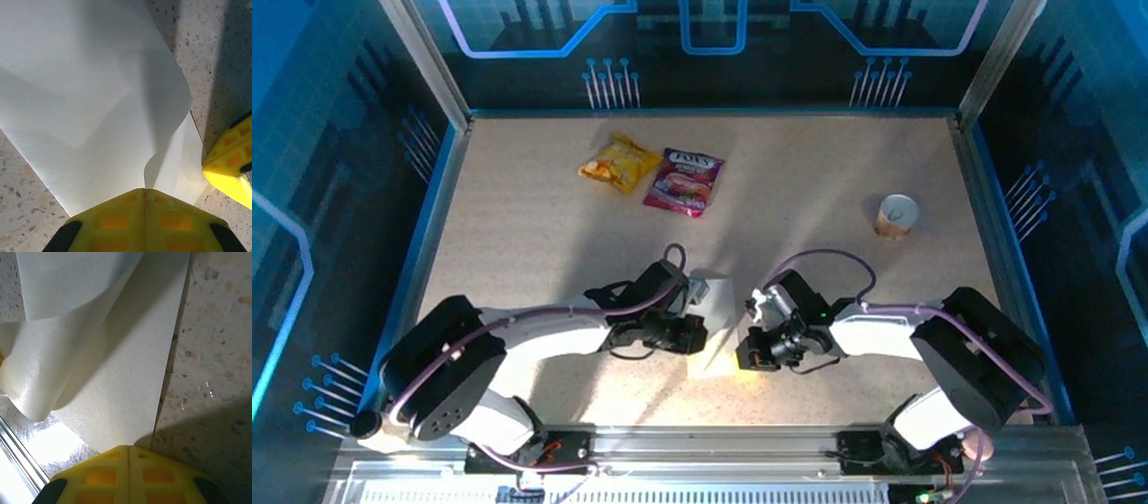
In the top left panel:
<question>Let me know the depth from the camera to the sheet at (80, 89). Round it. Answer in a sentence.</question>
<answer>Along the camera's viewing axis, the sheet at (80, 89) is 4in out.</answer>
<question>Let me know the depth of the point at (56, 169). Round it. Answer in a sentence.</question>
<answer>Along the camera's viewing axis, the point at (56, 169) is 4in out.</answer>
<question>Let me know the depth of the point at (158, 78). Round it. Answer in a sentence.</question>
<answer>Along the camera's viewing axis, the point at (158, 78) is 5in out.</answer>
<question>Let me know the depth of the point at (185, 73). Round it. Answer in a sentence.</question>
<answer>Along the camera's viewing axis, the point at (185, 73) is 5in out.</answer>
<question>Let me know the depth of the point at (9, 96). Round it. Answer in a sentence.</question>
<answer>Along the camera's viewing axis, the point at (9, 96) is 4in out.</answer>
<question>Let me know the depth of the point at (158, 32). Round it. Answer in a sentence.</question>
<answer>Along the camera's viewing axis, the point at (158, 32) is 5in out.</answer>
